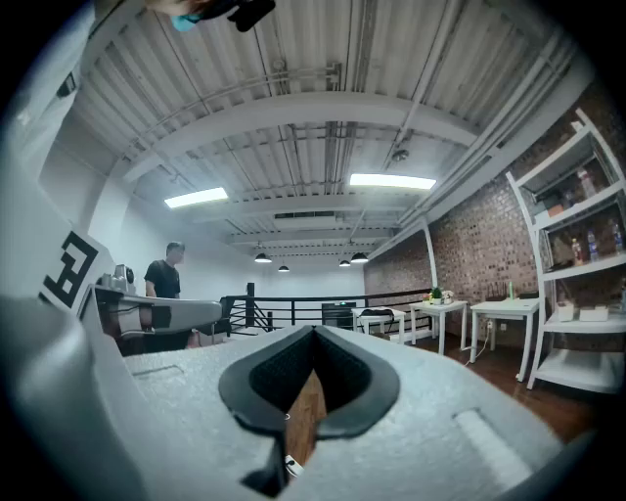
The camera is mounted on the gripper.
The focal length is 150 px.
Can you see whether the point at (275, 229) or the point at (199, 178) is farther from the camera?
point at (275, 229)
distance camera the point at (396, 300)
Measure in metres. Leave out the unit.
4.40
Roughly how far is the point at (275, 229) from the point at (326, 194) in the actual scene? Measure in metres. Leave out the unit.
2.33
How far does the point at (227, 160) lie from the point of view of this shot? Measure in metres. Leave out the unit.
1.86
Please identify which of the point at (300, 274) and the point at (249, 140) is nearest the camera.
point at (249, 140)
